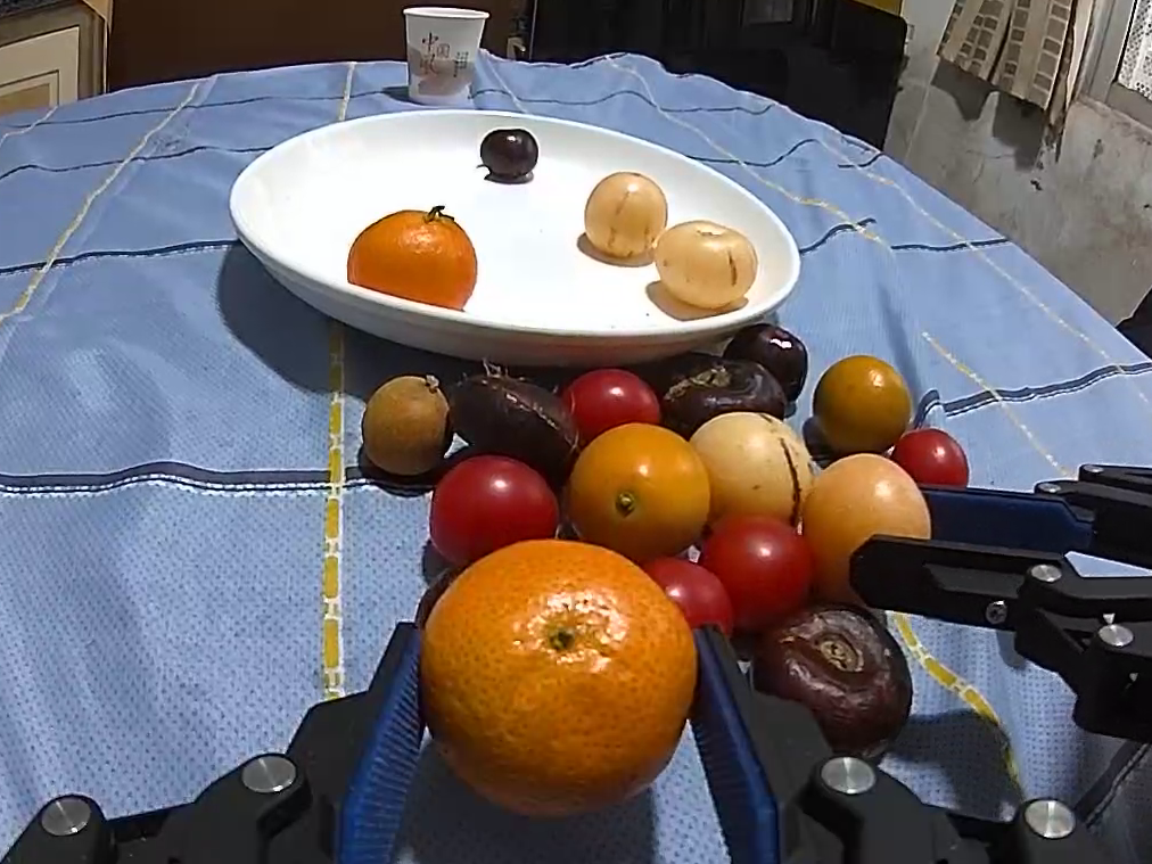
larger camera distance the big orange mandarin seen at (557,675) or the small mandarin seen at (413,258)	small mandarin
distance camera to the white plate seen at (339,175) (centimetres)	32.9
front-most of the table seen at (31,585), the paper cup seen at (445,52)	table
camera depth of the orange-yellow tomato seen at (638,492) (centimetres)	16.6
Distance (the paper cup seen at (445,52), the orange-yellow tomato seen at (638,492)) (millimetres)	502
